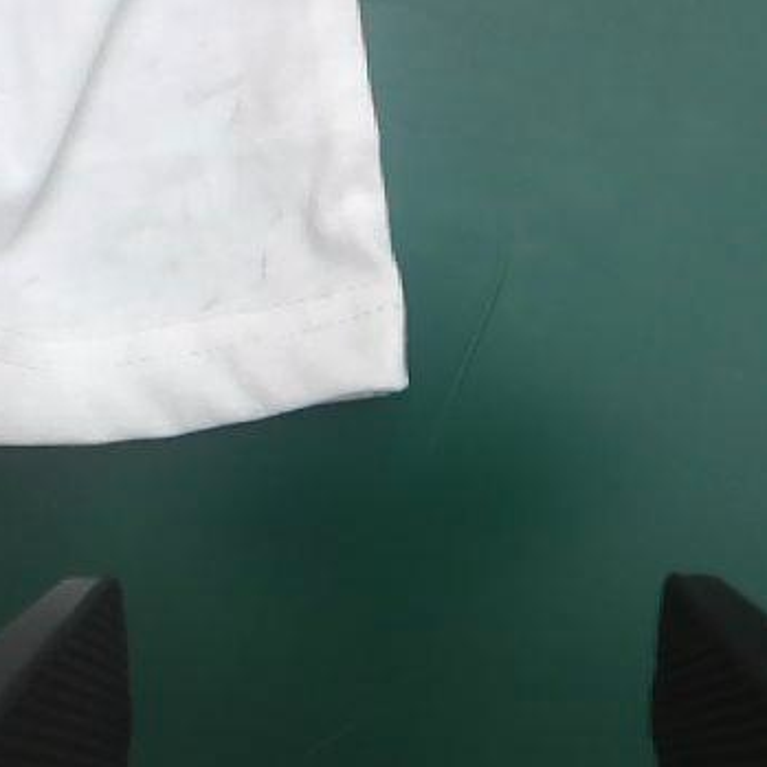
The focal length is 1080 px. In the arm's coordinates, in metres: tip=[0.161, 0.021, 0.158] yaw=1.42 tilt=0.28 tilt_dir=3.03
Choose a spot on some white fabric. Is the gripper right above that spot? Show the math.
White fabric: pixel (25, 157)
Where the gripper would land: (382, 497)
Gap right in the picture ≈ -0.066 m
Gap up in the picture ≈ 0.064 m
Picture right, in the arm's axes = (cos(yaw), sin(yaw)) = (cos(1.42), sin(1.42)) = (0.150, 0.989)
Picture up, in the arm's axes = (-sin(yaw), cos(yaw)) = (-0.989, 0.150)
Move = gap right * picture right + gap up * picture up = -0.066 * (0.150, 0.989) + 0.064 * (-0.989, 0.150) = (-0.073, -0.056) m
Goal = tip + move = (0.161, 0.021) + (-0.073, -0.056) = (0.088, -0.035) m
Length of the move = sqrt((-0.073)^2 + (-0.056)^2) = 0.092 m
Lined up (within 0.02 m)? 0.092 >= 0.02, so no
